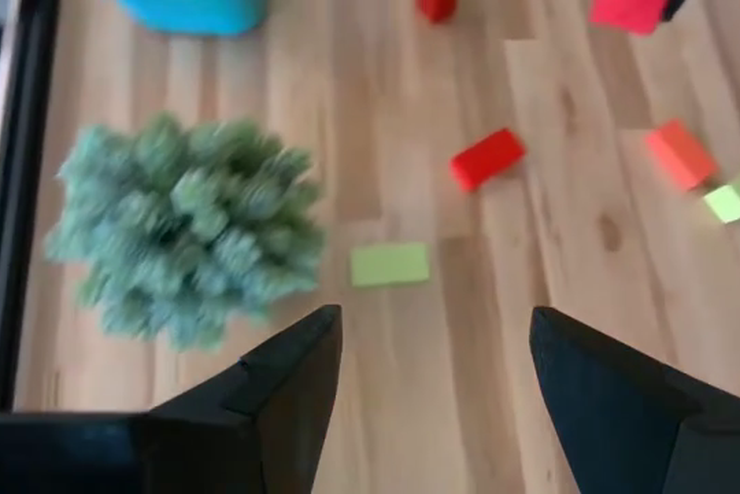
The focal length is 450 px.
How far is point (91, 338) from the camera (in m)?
0.331
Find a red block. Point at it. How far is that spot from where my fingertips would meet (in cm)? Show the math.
Where the fingertips would meet: pixel (445, 328), depth ≈ 11.0 cm
Red block: pixel (488, 158), depth ≈ 38.1 cm
Forward = object depth − fingertip depth = 38.1 − 11.0 = 27.1 cm
Right of the fingertips ≈ 6.2 cm
Down from the fingertips ≈ -9.8 cm
Straight-line distance = √(forward² + right² + down²) = √(27.1² + 6.2² + (-9.8)²) = 29.5 cm
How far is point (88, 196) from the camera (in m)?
0.221
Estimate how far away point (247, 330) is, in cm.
34.2
